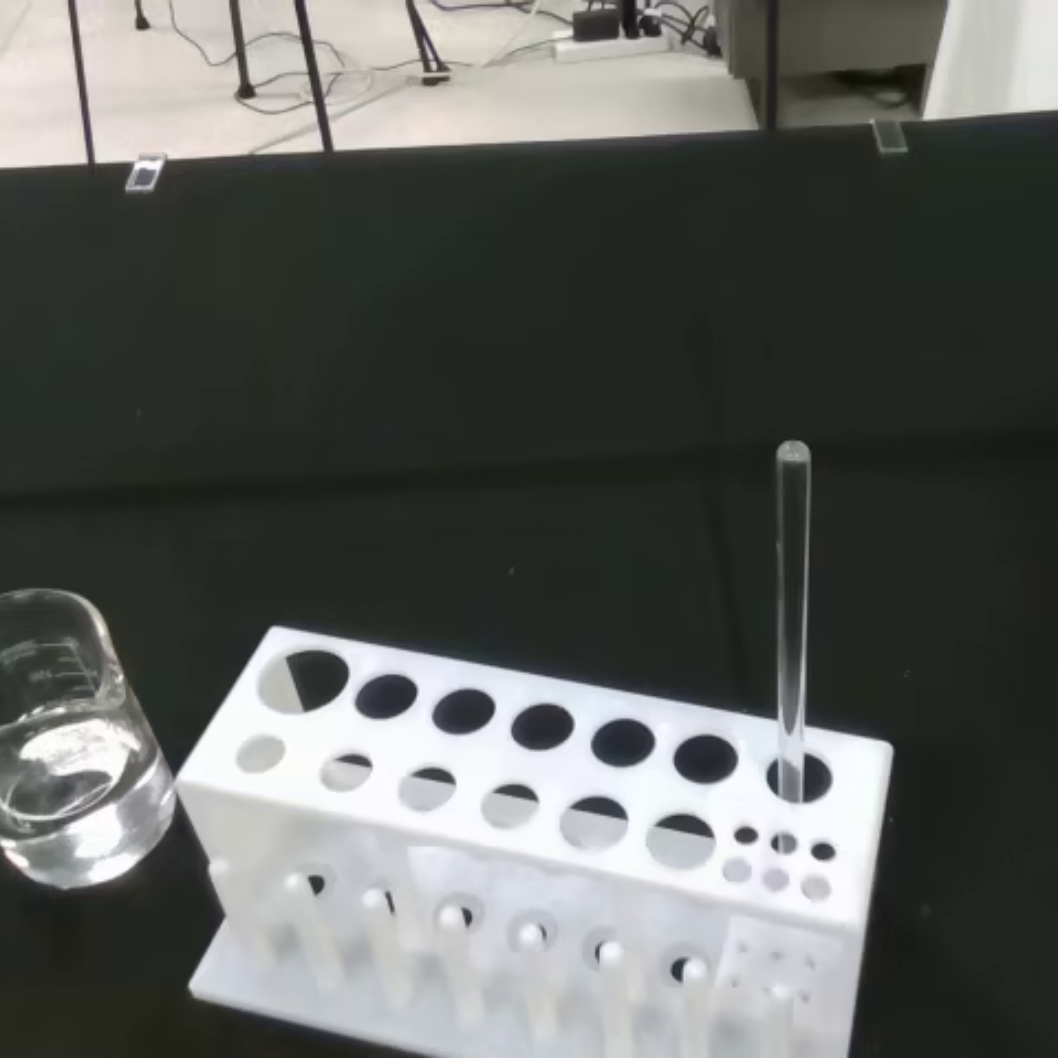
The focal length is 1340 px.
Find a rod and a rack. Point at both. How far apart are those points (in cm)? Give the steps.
Rod: at (792, 620), depth ≈ 35.8 cm
Rack: at (543, 827), depth ≈ 42.7 cm
Difference across the image ≈ 10.1 cm
Depth difference = 42.7 − 35.8 = 6.9 cm
Total distance = √(difference across the image² + depth difference²) = √(10.1² + 6.9²) = 12.2 cm
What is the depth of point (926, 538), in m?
0.644
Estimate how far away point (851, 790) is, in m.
0.435
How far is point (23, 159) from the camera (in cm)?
239.3
